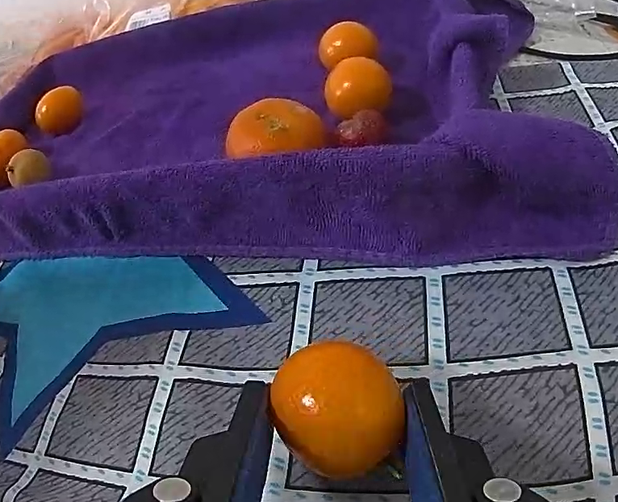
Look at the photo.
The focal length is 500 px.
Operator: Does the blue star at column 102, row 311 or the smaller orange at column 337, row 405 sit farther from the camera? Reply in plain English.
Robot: Seen from the camera, of the blue star at column 102, row 311 and the smaller orange at column 337, row 405 the further one is the blue star.
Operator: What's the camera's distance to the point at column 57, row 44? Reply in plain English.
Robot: In this image, the depth of the point at column 57, row 44 is roughly 41.1 centimetres.
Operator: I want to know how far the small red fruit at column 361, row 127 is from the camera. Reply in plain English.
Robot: The small red fruit at column 361, row 127 has a depth from the camera of 19.1 centimetres.
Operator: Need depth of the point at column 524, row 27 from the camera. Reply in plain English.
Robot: Measured from the camera, the point at column 524, row 27 is 27.4 centimetres away.
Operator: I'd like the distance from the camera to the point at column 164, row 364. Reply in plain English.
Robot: The photo places the point at column 164, row 364 at a depth of 15.7 centimetres.
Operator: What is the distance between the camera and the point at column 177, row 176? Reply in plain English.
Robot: The distance from the camera to the point at column 177, row 176 is 17.0 centimetres.
